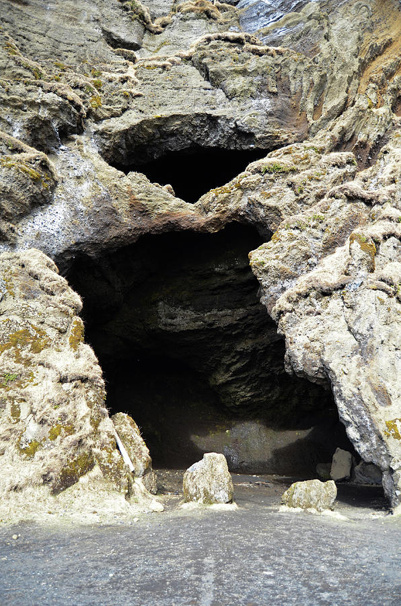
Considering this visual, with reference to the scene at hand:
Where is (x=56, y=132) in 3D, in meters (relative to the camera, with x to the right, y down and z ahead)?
(-3.85, -4.56, 11.91)

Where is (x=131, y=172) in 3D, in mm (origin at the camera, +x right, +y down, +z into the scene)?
(-1830, -3472, 11781)

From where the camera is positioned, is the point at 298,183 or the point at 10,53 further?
the point at 10,53

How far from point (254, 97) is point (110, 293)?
7.88 m

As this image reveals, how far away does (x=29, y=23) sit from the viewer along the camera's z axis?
15078 mm

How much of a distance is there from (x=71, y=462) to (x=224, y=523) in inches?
101

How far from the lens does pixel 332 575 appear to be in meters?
3.91

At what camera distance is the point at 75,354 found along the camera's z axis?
8336 millimetres

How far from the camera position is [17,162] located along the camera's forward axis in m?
10.4

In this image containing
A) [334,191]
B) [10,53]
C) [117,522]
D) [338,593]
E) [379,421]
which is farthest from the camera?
[10,53]

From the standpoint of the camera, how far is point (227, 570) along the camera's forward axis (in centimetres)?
411

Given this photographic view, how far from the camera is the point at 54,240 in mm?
10555

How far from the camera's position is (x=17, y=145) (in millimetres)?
10773

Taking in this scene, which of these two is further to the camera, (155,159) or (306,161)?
(155,159)

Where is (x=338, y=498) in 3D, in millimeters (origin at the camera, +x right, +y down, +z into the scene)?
(2595, 3687, 8375)

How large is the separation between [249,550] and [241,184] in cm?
884

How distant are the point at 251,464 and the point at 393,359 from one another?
7726mm

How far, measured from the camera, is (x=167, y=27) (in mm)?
18562

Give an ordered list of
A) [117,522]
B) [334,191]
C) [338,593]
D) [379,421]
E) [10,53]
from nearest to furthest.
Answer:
[338,593] < [117,522] < [379,421] < [334,191] < [10,53]

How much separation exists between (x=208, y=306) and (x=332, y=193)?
17.4 feet

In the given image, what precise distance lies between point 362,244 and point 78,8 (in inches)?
602

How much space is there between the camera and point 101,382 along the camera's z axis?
8195 mm

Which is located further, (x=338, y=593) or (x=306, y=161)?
(x=306, y=161)
